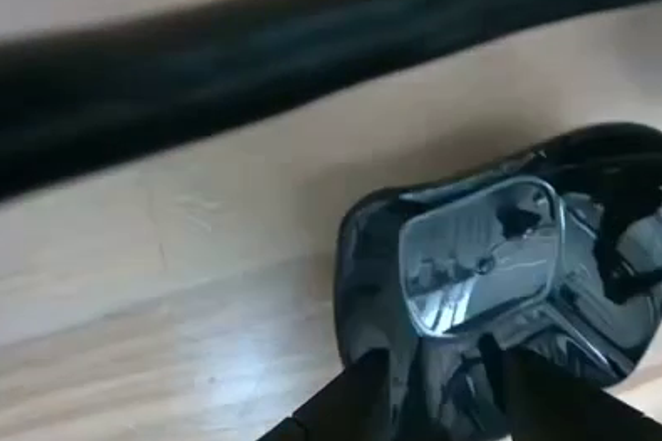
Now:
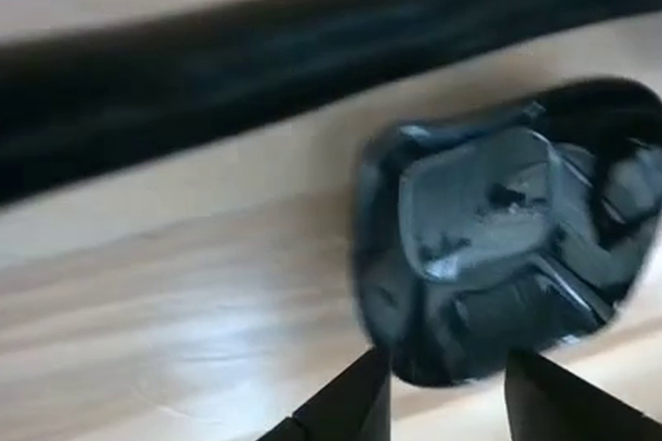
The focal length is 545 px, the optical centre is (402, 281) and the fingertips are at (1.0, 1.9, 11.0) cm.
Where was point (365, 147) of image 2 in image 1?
[354, 211]
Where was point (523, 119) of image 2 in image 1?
[525, 168]
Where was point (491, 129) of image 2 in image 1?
[491, 181]
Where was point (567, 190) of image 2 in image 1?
[572, 243]
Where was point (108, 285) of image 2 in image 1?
[86, 366]
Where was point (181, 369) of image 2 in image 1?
out of view
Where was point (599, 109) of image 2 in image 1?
[605, 157]
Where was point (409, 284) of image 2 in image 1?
[409, 345]
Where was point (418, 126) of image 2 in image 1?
[409, 190]
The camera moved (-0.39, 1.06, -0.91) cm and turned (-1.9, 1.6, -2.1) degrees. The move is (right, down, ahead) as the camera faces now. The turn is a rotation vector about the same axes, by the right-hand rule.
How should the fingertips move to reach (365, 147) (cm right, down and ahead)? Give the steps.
Match in image 1: (354, 211)
Lens distortion: small
Corrected for the turn = (354, 211) rotated by (1.9, -1.6, 2.1) degrees = (341, 190)
Parallax in y = 190 - 147 = 43 px
Pixels from centre = 190 - 281 = -91 px
Depth = (focal length · move down - pixels from centre · move ahead) / parallax = (545 · 1.06 - (-91) · (-0.91)) / 43 = (577.7 - 82.81) / 43 = 494.89 / 43 = 11.5 cm
Right of the camera = (x - centre x) · depth / focal length = (365 - 402) · 11.5 / 545 = -0.8 cm
Down from the camera = (y - centre y) · depth / focal length = (147 - 281) · 11.5 / 545 = -2.8 cm
Offset = (right, down, depth) - fingertips = (-0.8, -2.8, 11.5) - (1.0, 1.9, 11.0) = (-1.8, -4.7, 0.5) cm
Would closing now pinch that exact spot? no
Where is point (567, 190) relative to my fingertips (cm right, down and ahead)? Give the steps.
Match in image 1: (572, 243)
Lens distortion: small
Corrected for the turn = (572, 243) rotated by (1.9, -1.6, 2.1) degrees = (557, 231)
Parallax in y = 231 - 190 = 41 px
Pixels from centre = 231 - 281 = -50 px
Depth = (focal length · move down - pixels from centre · move ahead) / parallax = (545 · 1.06 - (-50) · (-0.91)) / 41 = (577.7 - 45.5) / 41 = 532.2 / 41 = 13.0 cm
Right of the camera = (x - centre x) · depth / focal length = (567 - 402) · 13.0 / 545 = 3.9 cm
Down from the camera = (y - centre y) · depth / focal length = (190 - 281) · 13.0 / 545 = -2.2 cm
Offset = (right, down, depth) - fingertips = (3.9, -2.2, 13.0) - (1.0, 1.9, 11.0) = (2.9, -4.1, 2.0) cm
Would closing now pinch that exact spot? no
